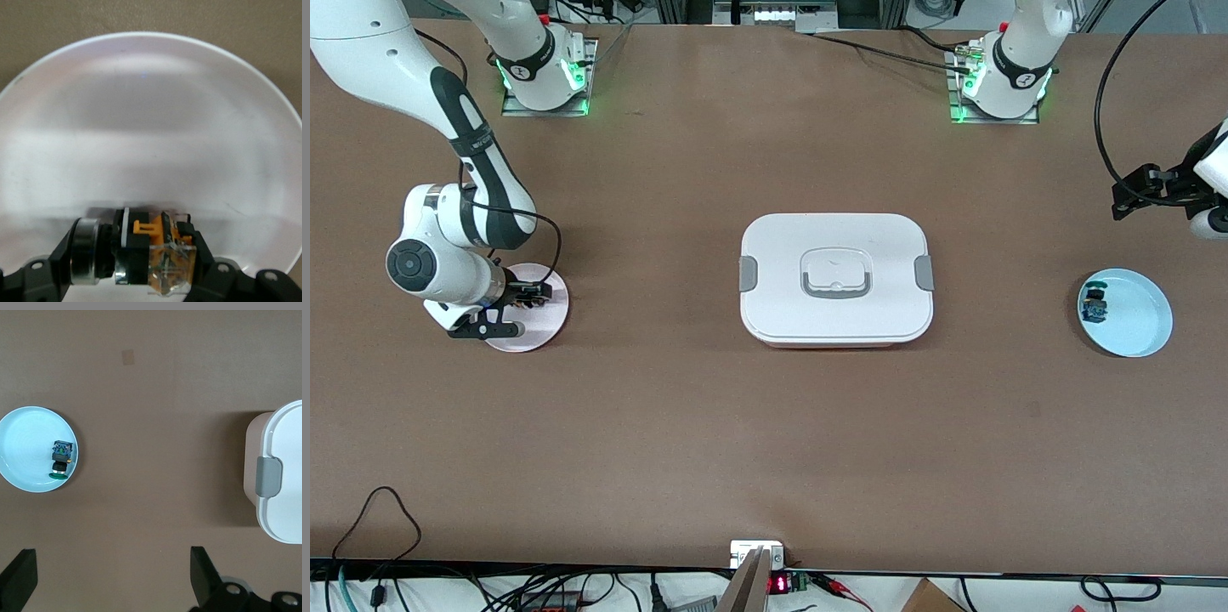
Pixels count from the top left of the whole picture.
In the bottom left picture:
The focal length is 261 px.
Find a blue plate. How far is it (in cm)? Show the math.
Pixel: (21, 444)
Endpoints: (3, 418), (66, 480)
Span in the image = sqrt((66 - 3)**2 + (480 - 418)**2) = 88 px
Actual span ~ 18.7 cm
Depth = focal length * actual span / span in the image = 261 * 18.7 / 88 = 55.5 cm
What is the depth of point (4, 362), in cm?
53.7
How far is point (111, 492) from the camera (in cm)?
57.9
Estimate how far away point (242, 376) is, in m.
0.526
